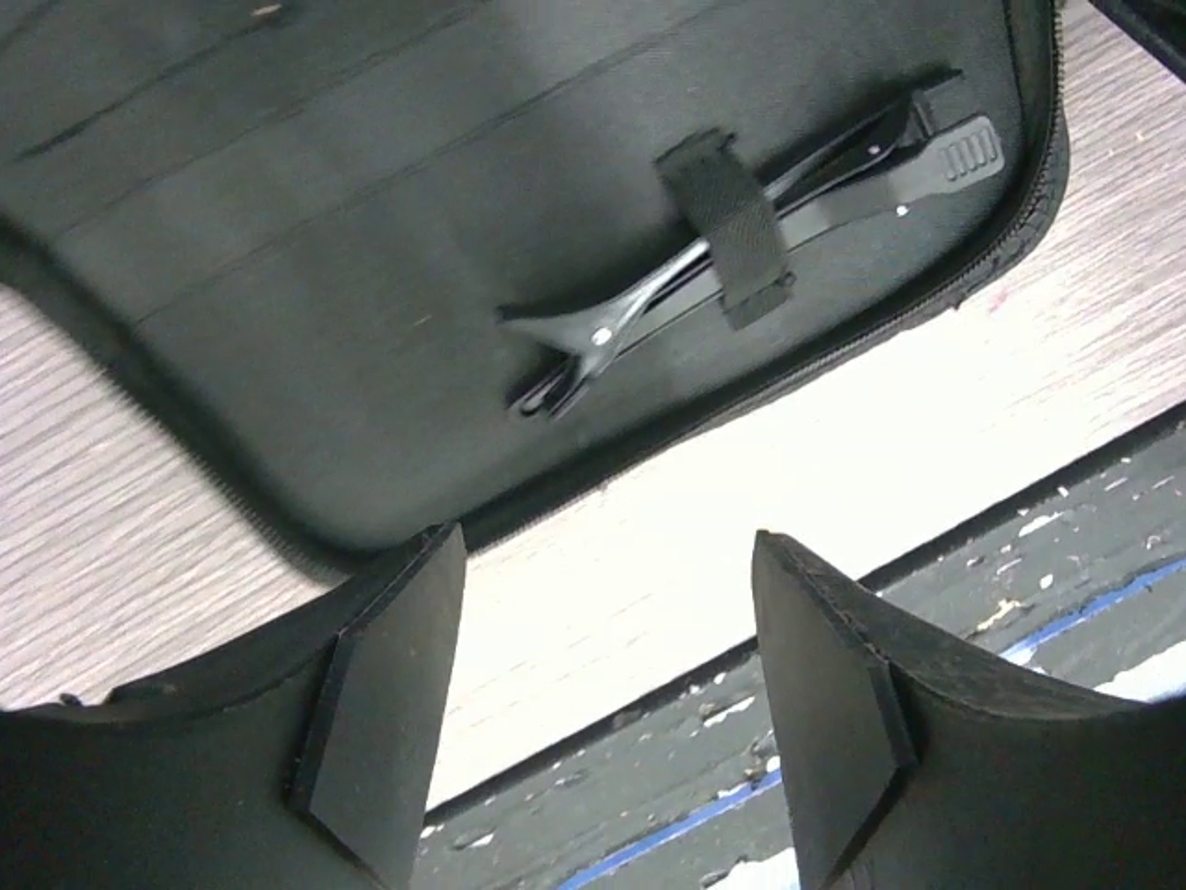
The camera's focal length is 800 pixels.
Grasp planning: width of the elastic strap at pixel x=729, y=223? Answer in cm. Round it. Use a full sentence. The width across the elastic strap at pixel x=729, y=223 works out to 2 centimeters.
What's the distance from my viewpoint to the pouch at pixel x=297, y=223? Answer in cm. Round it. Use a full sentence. The distance from the camera to the pouch at pixel x=297, y=223 is 17 centimeters.
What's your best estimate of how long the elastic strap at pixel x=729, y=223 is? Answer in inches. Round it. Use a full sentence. Along its longest axis, the elastic strap at pixel x=729, y=223 measures 2 inches.
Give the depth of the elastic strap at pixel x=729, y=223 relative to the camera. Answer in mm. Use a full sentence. The elastic strap at pixel x=729, y=223 appears at a camera distance of 179 millimeters.
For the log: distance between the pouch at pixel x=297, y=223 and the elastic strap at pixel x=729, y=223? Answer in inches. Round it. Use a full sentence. The direct distance between the pouch at pixel x=297, y=223 and the elastic strap at pixel x=729, y=223 works out to 4 inches.
